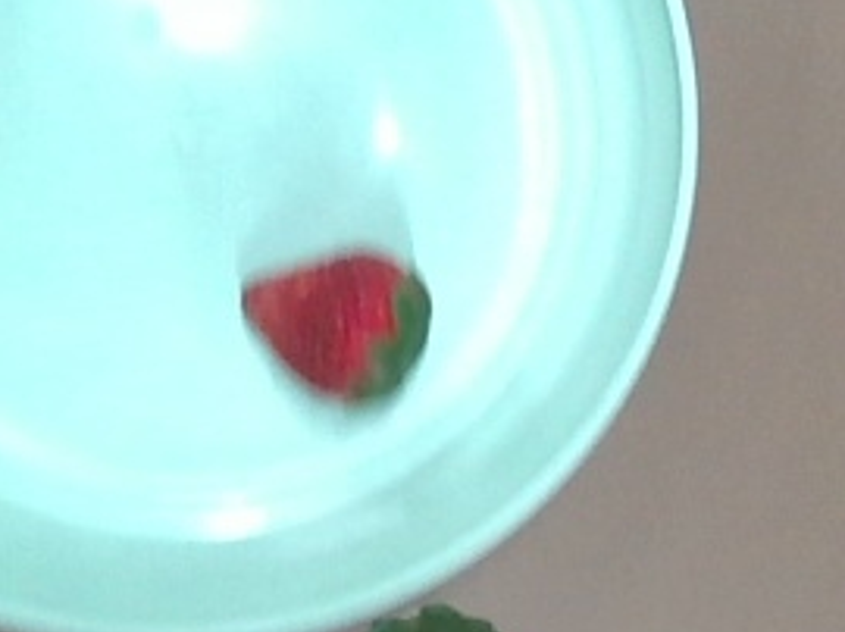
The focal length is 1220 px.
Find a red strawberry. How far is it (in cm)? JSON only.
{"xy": [342, 317], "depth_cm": 24.1}
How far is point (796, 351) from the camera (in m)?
0.291
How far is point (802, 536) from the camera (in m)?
0.297
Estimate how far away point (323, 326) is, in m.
0.242
